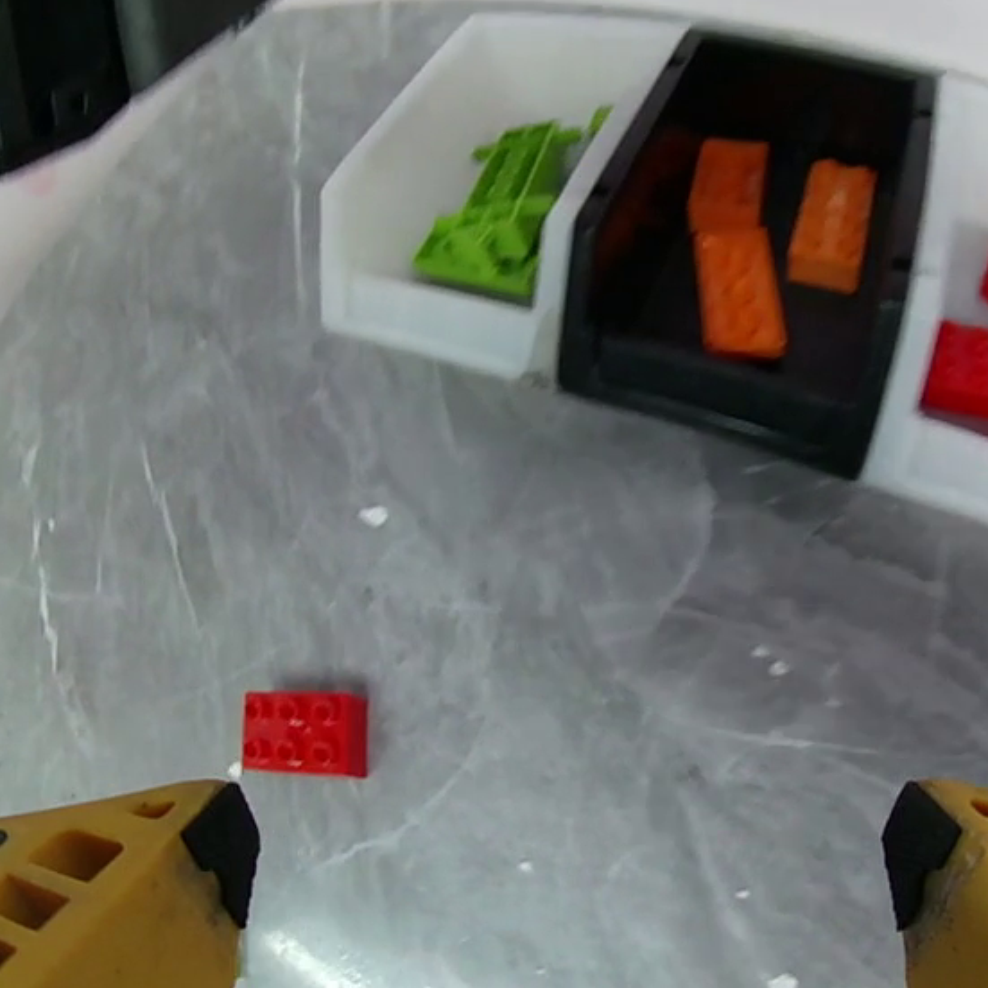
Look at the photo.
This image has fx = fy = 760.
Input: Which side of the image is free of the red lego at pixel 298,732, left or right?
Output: Right.
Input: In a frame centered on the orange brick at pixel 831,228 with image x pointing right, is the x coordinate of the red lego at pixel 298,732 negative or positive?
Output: Negative.
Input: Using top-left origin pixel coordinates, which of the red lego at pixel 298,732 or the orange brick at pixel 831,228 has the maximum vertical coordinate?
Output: The red lego.
